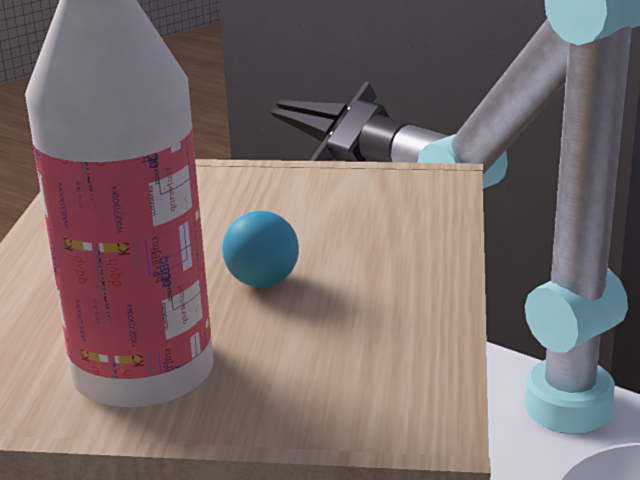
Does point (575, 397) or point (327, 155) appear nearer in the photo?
point (575, 397)

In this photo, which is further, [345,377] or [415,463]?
[345,377]

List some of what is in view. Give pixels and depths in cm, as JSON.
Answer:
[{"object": "ball", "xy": [260, 249], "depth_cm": 57.2}]

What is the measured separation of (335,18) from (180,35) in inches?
96.25

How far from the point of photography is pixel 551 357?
992 mm

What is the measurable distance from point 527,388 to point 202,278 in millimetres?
572

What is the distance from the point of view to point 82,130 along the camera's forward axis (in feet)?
1.46

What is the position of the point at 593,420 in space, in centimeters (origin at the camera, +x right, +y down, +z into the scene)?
(23.7, 15.6, 99.2)

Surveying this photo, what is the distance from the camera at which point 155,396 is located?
19.88 inches

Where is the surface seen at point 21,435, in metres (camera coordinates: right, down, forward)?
(-0.128, 0.084, 0.490)

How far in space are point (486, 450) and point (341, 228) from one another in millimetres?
213

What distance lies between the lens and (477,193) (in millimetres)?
688

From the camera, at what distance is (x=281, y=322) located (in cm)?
56.5

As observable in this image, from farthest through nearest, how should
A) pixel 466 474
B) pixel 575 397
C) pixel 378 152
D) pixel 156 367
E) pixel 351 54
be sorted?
pixel 351 54, pixel 378 152, pixel 575 397, pixel 156 367, pixel 466 474

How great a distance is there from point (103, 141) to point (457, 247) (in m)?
0.24

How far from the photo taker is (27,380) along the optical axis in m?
0.53

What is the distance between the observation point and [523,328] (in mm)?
1835

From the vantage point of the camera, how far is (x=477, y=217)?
0.66m
